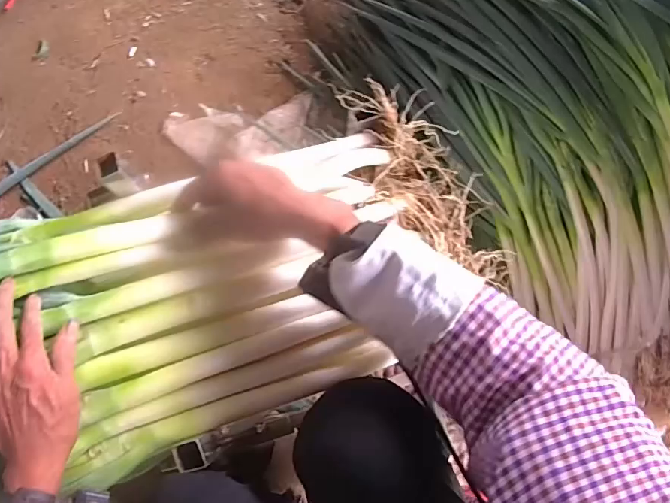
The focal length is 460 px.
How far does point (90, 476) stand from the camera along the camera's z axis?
333mm

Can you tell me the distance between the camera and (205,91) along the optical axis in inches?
36.28

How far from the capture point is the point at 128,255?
400 mm

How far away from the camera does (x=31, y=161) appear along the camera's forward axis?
860mm

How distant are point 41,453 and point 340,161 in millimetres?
416

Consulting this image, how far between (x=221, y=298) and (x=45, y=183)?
72.0 centimetres

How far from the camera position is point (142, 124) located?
2.961ft

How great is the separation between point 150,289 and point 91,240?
74mm

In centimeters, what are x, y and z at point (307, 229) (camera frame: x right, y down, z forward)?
(-2.1, -1.7, 36.1)

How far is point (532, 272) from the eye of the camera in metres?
0.750

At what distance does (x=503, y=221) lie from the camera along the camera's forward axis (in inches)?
30.97

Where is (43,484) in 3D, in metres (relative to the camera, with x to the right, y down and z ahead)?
(-0.226, 0.183, 0.277)

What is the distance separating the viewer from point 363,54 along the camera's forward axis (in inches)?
35.80

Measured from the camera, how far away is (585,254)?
0.706 m

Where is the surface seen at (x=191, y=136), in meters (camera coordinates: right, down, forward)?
(-0.284, -0.236, 0.884)

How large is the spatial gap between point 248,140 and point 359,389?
24.51 inches

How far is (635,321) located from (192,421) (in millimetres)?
633

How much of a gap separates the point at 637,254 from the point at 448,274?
47.5 cm
